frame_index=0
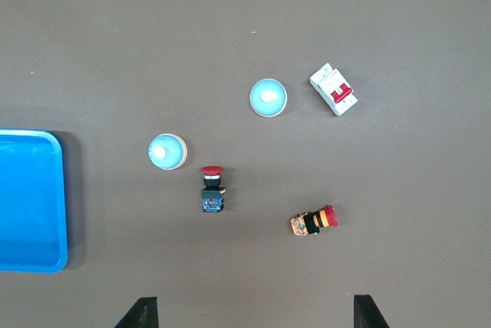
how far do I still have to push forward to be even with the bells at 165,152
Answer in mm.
405 millimeters.
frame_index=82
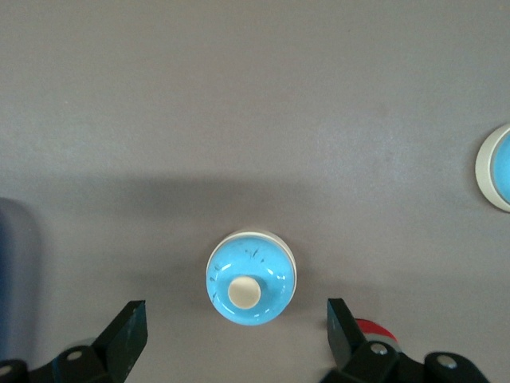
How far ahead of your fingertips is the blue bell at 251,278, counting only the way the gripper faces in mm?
22 millimeters.
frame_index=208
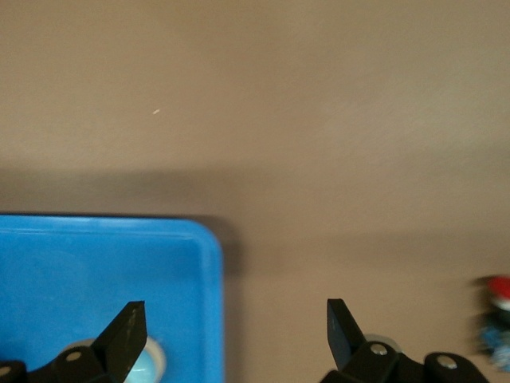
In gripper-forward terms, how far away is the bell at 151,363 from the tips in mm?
136 millimeters.
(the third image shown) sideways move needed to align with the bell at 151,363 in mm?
96 millimeters to the left.
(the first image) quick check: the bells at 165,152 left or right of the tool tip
Left.
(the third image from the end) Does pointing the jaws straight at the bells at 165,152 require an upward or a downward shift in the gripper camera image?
Up.
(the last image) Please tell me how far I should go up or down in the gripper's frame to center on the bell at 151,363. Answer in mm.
132 millimeters down.
